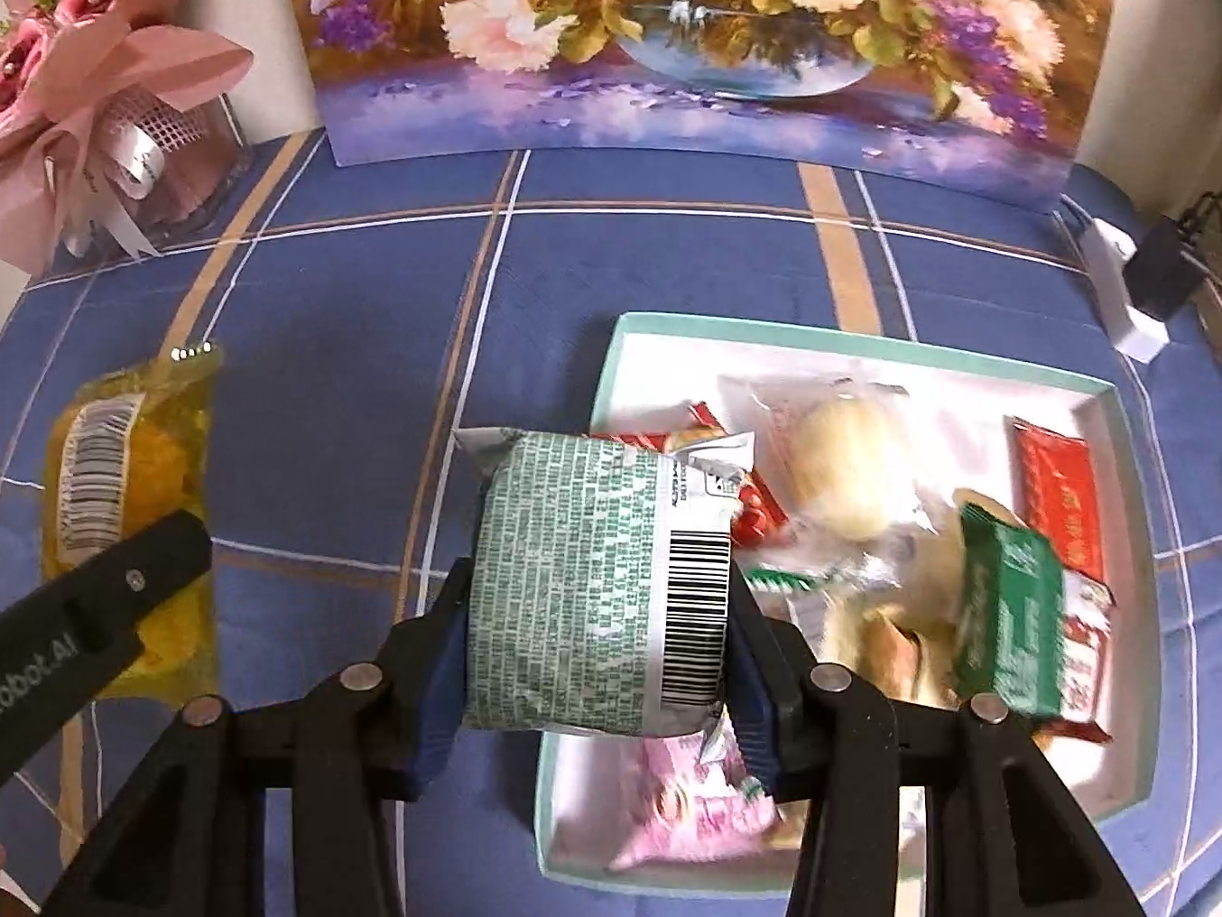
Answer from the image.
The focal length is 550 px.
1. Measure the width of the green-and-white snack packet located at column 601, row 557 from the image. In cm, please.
I'd estimate 5 cm.
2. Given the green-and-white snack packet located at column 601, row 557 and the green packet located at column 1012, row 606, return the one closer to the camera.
Going with the green-and-white snack packet.
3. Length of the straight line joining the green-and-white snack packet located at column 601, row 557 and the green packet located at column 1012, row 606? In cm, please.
About 15 cm, straight-line.
